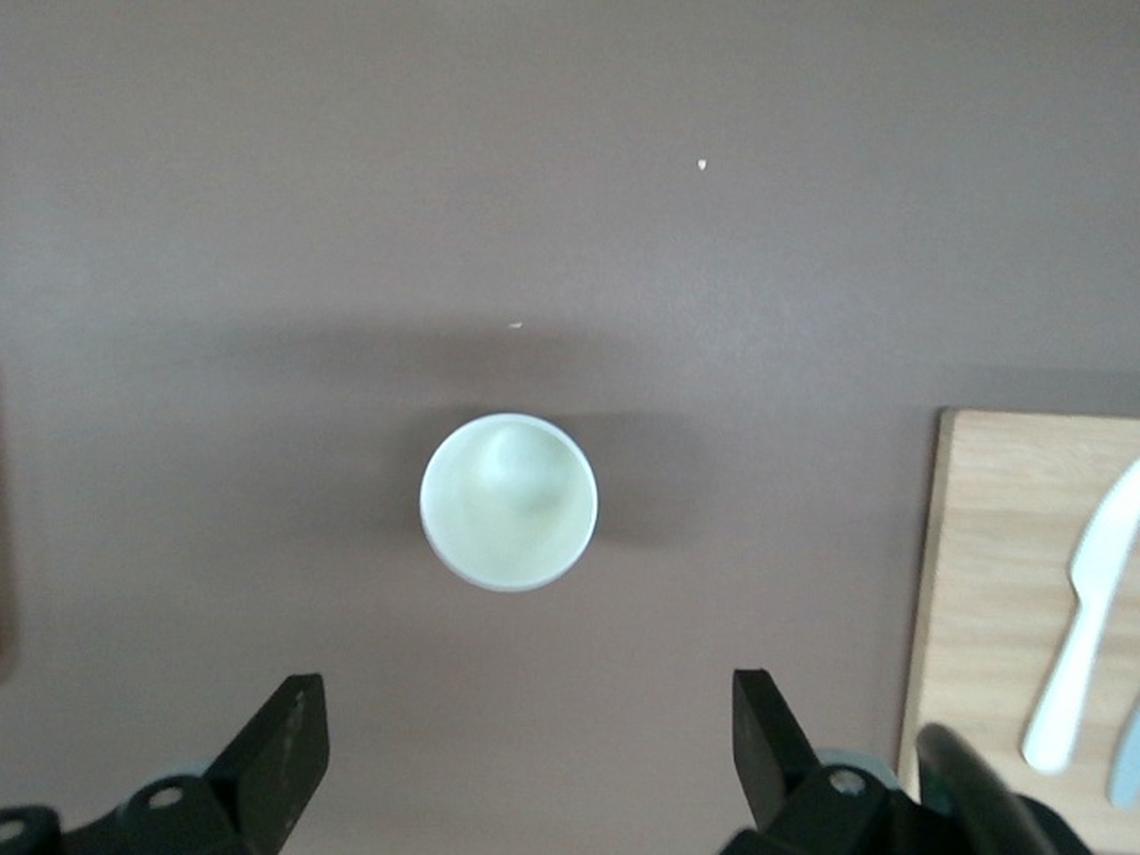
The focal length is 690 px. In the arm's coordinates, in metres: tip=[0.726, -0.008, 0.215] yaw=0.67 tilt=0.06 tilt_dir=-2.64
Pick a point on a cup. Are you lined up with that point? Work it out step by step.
Cup: at (508, 490)
Going straight down, the gripper lands at: (572, 501)
Gap right in the image: about -0.034 m
Gap up in the image: about 0.005 m
Image right, in the arm's axes = (cos(yaw), sin(yaw)) = (cos(0.67), sin(0.67)) = (0.784, 0.621)
Image up, in the arm's axes = (-sin(yaw), cos(yaw)) = (-0.621, 0.784)
Move = gap right * image right + gap up * image up = -0.034 * (0.784, 0.621) + 0.005 * (-0.621, 0.784) = (-0.030, -0.017) m
Target = tip + move = (0.726, -0.008) + (-0.030, -0.017) = (0.696, -0.025) m
Length of the move = sqrt((-0.030)^2 + (-0.017)^2) = 0.034 m
Lined up (within 0.02 m)? 0.034 >= 0.02, so no
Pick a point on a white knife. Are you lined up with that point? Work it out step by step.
White knife: at (1107, 542)
Going straight down, the gripper lands at: (572, 501)
Gap right in the image: about 0.274 m
Gap up in the image: about -0.020 m
Image right, in the arm's axes = (cos(yaw), sin(yaw)) = (cos(0.67), sin(0.67)) = (0.784, 0.621)
Image up, in the arm's axes = (-sin(yaw), cos(yaw)) = (-0.621, 0.784)
Move = gap right * image right + gap up * image up = 0.274 * (0.784, 0.621) + (-0.020) * (-0.621, 0.784) = (0.227, 0.154) m
Target = tip + move = (0.726, -0.008) + (0.227, 0.154) = (0.953, 0.146) m
Length of the move = sqrt(0.227^2 + 0.154^2) = 0.274 m
Lined up (within 0.02 m)? 0.274 >= 0.02, so no
